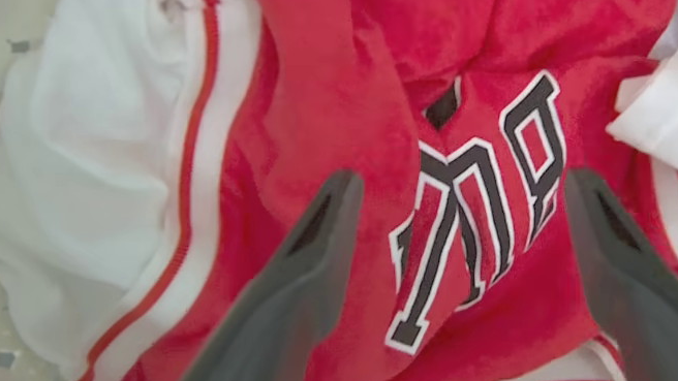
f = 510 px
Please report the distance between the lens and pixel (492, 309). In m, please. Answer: ~0.166 m
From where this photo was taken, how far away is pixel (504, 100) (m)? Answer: ~0.153 m
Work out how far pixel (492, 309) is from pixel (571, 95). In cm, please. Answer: ~7.9 cm
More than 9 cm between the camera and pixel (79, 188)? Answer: Yes
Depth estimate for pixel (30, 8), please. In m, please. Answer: ~0.154 m
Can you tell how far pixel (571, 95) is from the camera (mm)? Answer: ~162 mm
